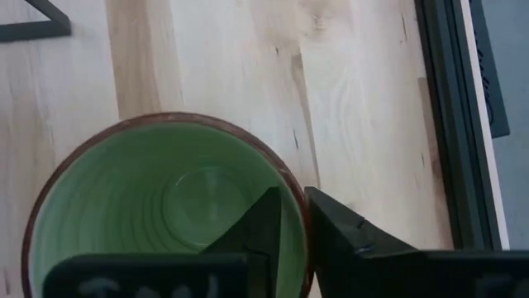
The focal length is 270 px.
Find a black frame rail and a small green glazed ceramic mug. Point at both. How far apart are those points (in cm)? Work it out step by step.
Black frame rail: at (440, 13), depth: about 19.6 cm
Small green glazed ceramic mug: at (151, 189), depth: about 13.3 cm
Offset in the image plane: about 22.1 cm
Depth offset = 19.6 - 13.3 = 6.3 cm
Distance = sqrt(offset in the image plane^2 + depth offset^2) = sqrt(22.1^2 + 6.3^2) = 23.0 cm
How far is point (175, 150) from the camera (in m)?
0.126
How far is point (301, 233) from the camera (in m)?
0.088
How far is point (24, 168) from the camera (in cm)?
17.5
